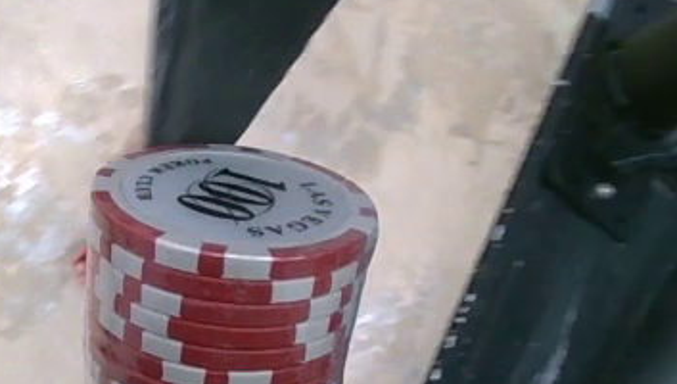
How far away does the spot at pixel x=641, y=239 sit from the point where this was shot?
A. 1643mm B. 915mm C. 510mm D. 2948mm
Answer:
C
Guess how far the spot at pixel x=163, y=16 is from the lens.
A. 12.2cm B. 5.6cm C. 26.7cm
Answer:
A
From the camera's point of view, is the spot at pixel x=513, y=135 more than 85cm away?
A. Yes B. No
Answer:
B
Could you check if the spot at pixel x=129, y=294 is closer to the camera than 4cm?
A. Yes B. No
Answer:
B
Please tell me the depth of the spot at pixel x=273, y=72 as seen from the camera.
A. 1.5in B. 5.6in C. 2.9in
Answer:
B
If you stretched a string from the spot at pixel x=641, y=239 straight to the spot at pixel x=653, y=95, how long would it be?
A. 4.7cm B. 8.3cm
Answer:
B
